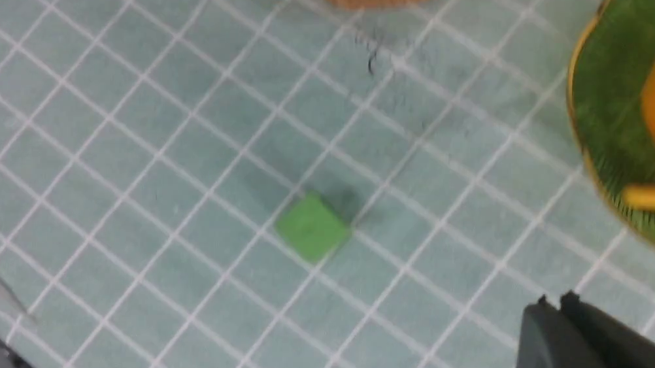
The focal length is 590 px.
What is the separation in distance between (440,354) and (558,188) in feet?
0.45

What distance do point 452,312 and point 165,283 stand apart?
0.20m

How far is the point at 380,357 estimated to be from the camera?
1.288 ft

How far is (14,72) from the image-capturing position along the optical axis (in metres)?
0.45

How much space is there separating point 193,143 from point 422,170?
0.17m

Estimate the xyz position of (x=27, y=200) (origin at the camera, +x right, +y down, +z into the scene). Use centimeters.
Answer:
(-22.0, 1.2, 43.6)

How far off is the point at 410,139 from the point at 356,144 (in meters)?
0.04

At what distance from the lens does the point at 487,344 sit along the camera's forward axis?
387 millimetres

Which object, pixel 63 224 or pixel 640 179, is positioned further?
pixel 63 224

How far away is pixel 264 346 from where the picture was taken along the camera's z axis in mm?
402

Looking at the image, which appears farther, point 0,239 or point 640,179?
point 0,239

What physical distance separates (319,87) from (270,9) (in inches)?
2.74

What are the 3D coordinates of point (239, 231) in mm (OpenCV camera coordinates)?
(-62, 34, 415)

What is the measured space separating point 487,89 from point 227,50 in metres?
0.19

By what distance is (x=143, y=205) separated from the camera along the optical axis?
1.396 ft

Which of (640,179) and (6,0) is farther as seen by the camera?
(6,0)

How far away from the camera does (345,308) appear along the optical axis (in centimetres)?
39.9

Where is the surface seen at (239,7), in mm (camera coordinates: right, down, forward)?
(-65, -130, 442)

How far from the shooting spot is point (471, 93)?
0.41 metres

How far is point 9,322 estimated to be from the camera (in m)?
0.42

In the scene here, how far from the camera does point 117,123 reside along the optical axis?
0.44m
